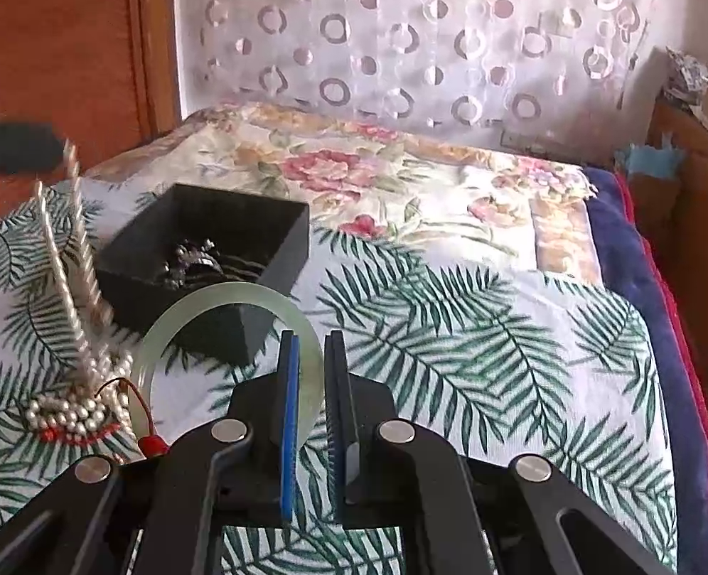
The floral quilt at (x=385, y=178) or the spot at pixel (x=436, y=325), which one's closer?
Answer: Going with the spot at pixel (x=436, y=325).
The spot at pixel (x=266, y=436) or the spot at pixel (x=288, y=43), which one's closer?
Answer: Going with the spot at pixel (x=266, y=436).
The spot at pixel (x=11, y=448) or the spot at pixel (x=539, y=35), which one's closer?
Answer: Going with the spot at pixel (x=11, y=448).
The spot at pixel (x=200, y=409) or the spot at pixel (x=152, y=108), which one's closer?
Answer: Going with the spot at pixel (x=200, y=409).
